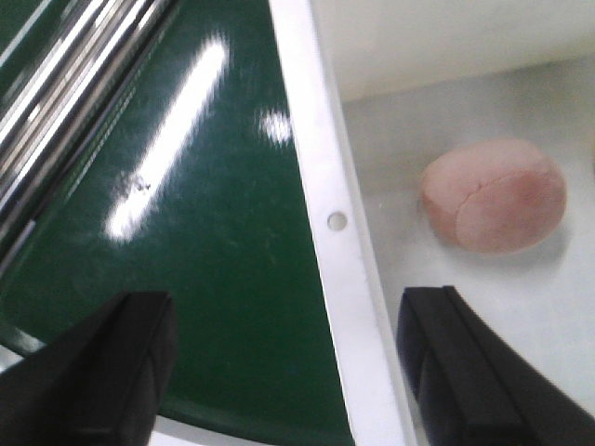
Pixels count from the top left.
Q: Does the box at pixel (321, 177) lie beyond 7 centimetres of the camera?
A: yes
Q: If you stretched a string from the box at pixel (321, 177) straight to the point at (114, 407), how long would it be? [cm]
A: 10.5 centimetres
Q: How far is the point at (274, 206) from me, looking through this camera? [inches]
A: 15.3 inches
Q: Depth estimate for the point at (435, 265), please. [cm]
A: 34.3 centimetres
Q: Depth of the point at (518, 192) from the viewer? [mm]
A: 279 millimetres
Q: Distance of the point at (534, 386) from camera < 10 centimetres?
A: yes
